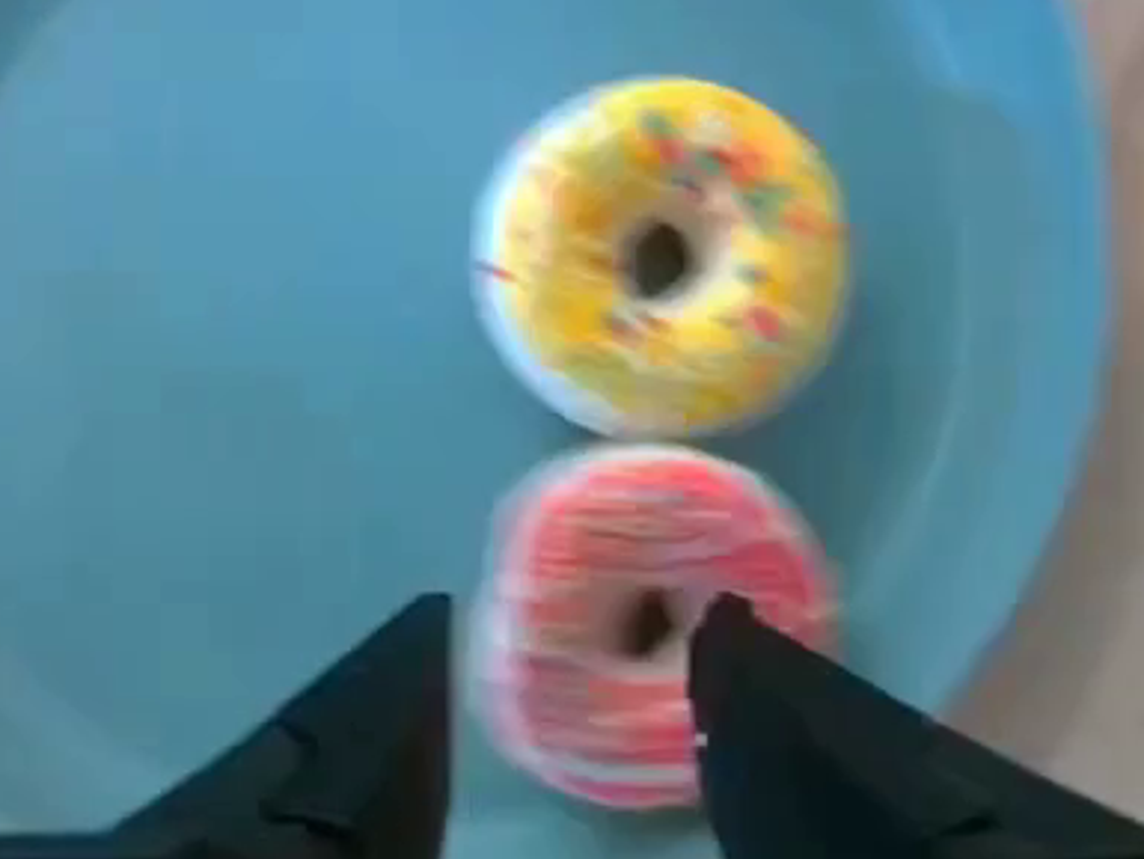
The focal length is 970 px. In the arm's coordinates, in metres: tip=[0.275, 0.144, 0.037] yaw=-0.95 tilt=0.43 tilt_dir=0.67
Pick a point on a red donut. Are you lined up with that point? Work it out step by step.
Red donut: at (649, 622)
Where the gripper would land: (582, 638)
Error right in the image ≈ 0.010 m
Error up in the image ≈ 0.002 m
Image right, in the arm's axes = (cos(yaw), sin(yaw)) = (cos(-0.95), sin(-0.95)) = (0.582, -0.813)
Image up, in the arm's axes = (-sin(yaw), cos(yaw)) = (0.813, 0.582)
Move = error right × image right + error up × image up = 0.010 × (0.582, -0.813) + 0.002 × (0.813, 0.582) = (0.007, -0.007) m
New position = tip + move = (0.275, 0.144) + (0.007, -0.007) = (0.282, 0.137) m
Length of the move = √(0.007² + (-0.007)²) = 0.010 m
Lined up (within 0.02 m)? 0.010 < 0.02, so yes
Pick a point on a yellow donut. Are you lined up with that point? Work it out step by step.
Yellow donut: at (664, 251)
Where the gripper would land: (582, 638)
Error right in the image ≈ 0.012 m
Error up in the image ≈ 0.051 m
Image right, in the arm's axes = (cos(yaw), sin(yaw)) = (cos(-0.95), sin(-0.95)) = (0.582, -0.813)
Image up, in the arm's axes = (-sin(yaw), cos(yaw)) = (0.813, 0.582)
Move = error right × image right + error up × image up = 0.012 × (0.582, -0.813) + 0.051 × (0.813, 0.582) = (0.048, 0.020) m
New position = tip + move = (0.275, 0.144) + (0.048, 0.020) = (0.323, 0.164) m
Length of the move = √(0.048² + 0.020²) = 0.052 m
Lined up (within 0.02 m)? 0.052 ≥ 0.02, so no
